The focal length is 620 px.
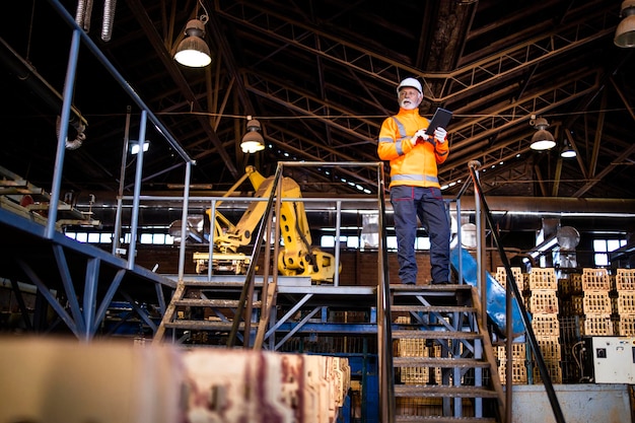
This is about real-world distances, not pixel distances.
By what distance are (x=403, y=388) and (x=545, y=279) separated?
327 inches

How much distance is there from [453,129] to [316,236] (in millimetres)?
7715

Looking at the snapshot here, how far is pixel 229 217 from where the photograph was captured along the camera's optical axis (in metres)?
17.9

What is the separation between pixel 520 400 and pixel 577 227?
10247 mm

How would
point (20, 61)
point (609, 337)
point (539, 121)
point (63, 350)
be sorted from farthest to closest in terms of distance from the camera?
1. point (539, 121)
2. point (609, 337)
3. point (20, 61)
4. point (63, 350)

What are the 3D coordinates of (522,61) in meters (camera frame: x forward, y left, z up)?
(13.27, -4.42, 3.23)

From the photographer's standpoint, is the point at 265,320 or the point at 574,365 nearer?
the point at 265,320

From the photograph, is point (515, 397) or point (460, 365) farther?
point (515, 397)

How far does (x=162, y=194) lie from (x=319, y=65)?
7987 mm

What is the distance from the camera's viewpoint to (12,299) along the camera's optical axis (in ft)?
41.0

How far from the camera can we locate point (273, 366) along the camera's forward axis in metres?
1.18

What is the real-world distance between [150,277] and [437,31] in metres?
7.02

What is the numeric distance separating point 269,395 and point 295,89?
1469 centimetres

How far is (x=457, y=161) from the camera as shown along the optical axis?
18719 millimetres

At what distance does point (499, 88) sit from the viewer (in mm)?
14922

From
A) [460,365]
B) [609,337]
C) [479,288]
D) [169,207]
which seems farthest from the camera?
[169,207]

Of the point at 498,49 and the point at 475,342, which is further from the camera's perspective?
the point at 498,49

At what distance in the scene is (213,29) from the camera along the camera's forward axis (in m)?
12.7

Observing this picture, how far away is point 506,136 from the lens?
1812 cm

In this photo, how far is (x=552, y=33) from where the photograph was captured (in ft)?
39.7

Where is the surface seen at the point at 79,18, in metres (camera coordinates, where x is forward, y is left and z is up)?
(6.70, 2.58, 2.09)

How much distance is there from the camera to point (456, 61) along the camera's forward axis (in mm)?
12031

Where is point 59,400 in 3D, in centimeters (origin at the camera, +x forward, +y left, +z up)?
(89, 37, -27)
